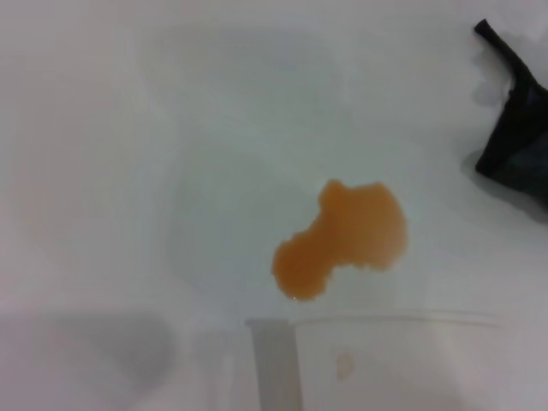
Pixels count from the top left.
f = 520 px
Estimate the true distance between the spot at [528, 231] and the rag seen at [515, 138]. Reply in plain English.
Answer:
distance from the spot at [528, 231] to the rag seen at [515, 138] is roughly 0.054 meters
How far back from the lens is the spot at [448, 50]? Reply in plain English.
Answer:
The scene depth at the spot at [448, 50] is 0.322 meters.
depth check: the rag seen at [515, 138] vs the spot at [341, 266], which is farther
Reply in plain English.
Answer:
Between the spot at [341, 266] and the rag seen at [515, 138], the one that lies farther from the camera is the rag seen at [515, 138].
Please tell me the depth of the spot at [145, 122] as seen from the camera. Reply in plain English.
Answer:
Seen from the camera, the spot at [145, 122] lies at a depth of 0.247 meters.
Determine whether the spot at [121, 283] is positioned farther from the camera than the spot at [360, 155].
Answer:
No.
